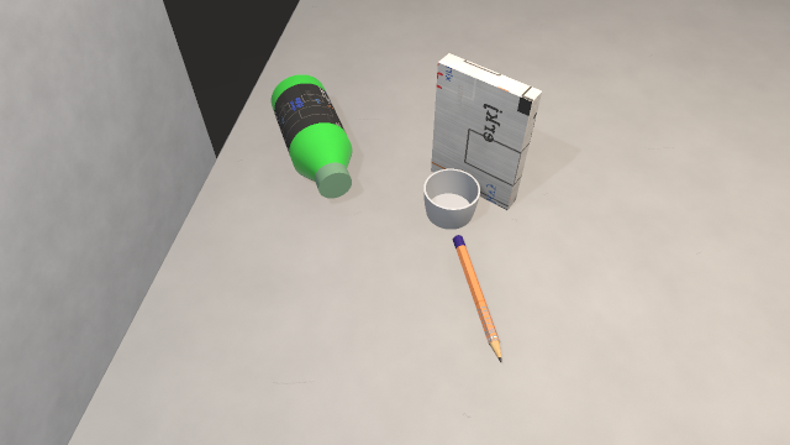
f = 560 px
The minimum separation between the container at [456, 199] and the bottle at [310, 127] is 6.2 centimeters.
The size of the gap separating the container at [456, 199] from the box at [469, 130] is 0.7 centimeters.
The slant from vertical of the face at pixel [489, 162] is 0°.
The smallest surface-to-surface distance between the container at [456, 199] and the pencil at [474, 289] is 1.1 centimeters.
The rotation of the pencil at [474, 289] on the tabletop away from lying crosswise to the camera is 78°.
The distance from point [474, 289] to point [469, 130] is 13.2 centimeters.
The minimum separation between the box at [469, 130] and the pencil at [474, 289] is 5.3 centimeters.
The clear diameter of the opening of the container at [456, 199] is 4.5 centimeters.
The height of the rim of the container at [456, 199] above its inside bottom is 2.7 centimeters.
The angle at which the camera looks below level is 50°.
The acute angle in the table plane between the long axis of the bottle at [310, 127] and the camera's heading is 20°.
